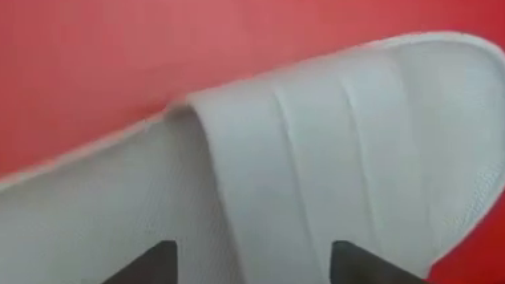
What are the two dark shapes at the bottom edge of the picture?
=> They appear to be the tips of the gripper's fingers.
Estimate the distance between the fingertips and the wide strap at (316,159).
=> Estimated at 5.4 centimetres.
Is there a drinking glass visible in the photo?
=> No, there is not.
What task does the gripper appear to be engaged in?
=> The gripper appears to be approaching or handling a white slipper.
